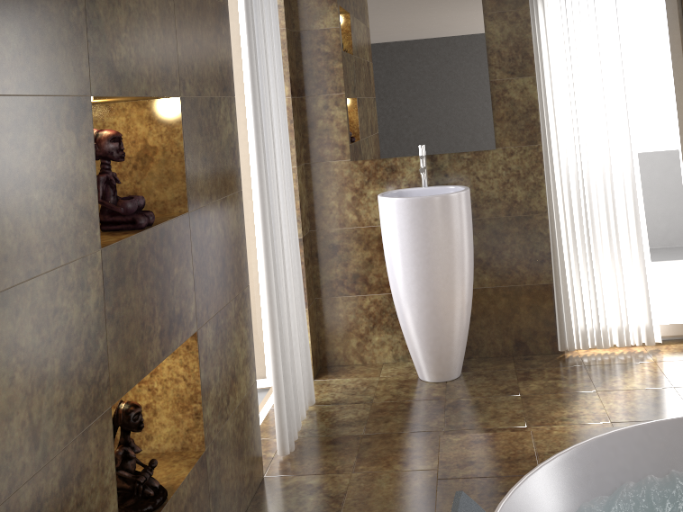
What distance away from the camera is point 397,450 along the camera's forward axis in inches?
130

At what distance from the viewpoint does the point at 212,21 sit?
2.70 metres

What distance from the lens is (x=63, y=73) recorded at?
1.70 metres

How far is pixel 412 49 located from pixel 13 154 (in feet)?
9.15

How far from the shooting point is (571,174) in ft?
13.1

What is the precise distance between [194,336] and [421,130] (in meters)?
1.96

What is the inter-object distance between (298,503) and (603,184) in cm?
211

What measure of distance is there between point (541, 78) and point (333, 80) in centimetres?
110

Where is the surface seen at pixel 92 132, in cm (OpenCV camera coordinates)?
(-58, -29, 183)

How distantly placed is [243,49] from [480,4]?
4.13 ft

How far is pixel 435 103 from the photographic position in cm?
402

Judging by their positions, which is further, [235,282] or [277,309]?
[277,309]

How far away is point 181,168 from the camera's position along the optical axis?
2432mm

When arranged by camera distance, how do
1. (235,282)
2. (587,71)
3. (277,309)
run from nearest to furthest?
(235,282) < (277,309) < (587,71)

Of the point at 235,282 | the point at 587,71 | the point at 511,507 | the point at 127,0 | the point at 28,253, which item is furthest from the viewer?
the point at 587,71

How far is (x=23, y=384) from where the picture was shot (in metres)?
1.59

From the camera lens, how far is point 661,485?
265 cm

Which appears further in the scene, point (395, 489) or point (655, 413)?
point (655, 413)

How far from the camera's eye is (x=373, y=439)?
11.3ft

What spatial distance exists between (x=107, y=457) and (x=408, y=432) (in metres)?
1.74

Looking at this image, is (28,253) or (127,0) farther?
(127,0)

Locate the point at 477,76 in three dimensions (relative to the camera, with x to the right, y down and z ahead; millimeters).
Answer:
(706, -915, 3956)

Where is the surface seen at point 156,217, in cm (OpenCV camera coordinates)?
(-55, -12, 240)
